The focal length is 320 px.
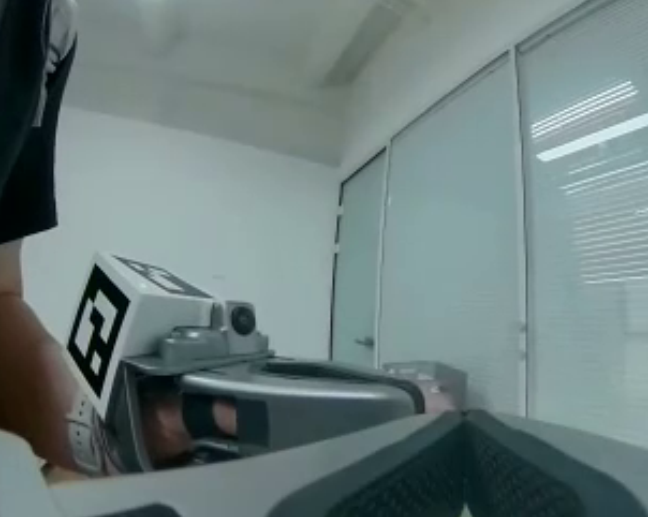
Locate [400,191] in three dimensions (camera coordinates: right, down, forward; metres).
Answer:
(0.425, -0.390, 1.849)

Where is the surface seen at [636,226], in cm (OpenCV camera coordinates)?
(80.9, -8.5, 58.7)

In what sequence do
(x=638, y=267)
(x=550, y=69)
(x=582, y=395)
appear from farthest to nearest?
(x=550, y=69) > (x=582, y=395) > (x=638, y=267)

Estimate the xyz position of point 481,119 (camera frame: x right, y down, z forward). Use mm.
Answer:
(647, -625, 1229)

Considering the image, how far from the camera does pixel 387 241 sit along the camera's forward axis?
6.302 feet

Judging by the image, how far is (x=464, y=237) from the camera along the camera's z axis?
4.139 feet

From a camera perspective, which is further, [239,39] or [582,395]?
[239,39]

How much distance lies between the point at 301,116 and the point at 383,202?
1419 mm

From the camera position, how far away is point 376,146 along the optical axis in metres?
2.241

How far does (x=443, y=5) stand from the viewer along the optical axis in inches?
65.42

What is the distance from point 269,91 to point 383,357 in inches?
96.41

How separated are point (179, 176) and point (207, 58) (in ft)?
3.594

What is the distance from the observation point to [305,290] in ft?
8.998

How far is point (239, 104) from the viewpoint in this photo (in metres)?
2.808

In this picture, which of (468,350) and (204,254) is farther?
(204,254)

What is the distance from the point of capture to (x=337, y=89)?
3.052 metres

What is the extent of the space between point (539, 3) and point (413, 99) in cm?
97.1

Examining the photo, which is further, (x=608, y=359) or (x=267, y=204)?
(x=267, y=204)

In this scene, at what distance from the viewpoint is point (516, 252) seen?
0.986m

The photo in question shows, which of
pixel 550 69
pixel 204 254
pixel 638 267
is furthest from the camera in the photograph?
pixel 204 254

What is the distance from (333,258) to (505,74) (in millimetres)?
1998

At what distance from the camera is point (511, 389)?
94.3cm

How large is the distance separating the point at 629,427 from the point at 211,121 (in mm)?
3223
